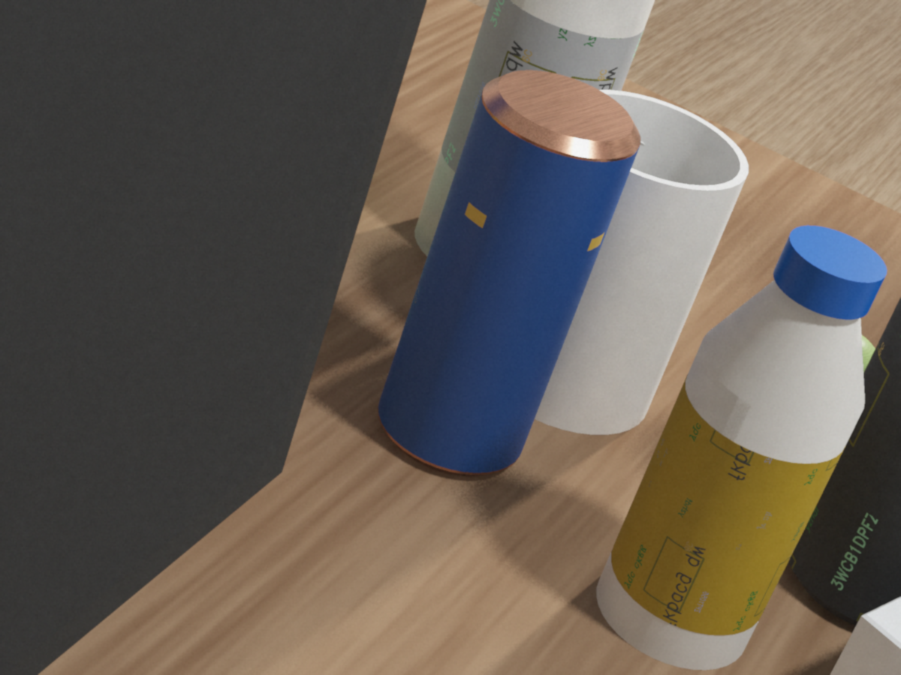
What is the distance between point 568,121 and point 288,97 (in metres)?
0.236

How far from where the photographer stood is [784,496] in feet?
1.901

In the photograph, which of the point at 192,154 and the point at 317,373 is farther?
the point at 317,373

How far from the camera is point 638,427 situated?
72.5 centimetres

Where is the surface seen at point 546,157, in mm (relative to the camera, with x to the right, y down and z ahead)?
(29, -56, 596)

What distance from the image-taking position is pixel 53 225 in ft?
1.046

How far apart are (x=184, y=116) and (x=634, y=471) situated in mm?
385

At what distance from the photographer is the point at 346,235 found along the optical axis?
0.450 m

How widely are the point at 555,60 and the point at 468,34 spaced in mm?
269

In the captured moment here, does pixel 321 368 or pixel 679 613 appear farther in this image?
pixel 321 368

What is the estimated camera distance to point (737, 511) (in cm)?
58.2

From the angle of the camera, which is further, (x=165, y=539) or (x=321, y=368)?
(x=321, y=368)

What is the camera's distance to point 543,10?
72.0 centimetres

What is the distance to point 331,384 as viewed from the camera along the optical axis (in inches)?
27.18

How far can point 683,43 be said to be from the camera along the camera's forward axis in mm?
3564

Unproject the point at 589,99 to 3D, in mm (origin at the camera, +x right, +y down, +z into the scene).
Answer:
(45, -77, 625)

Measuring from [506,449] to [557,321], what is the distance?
0.053 metres
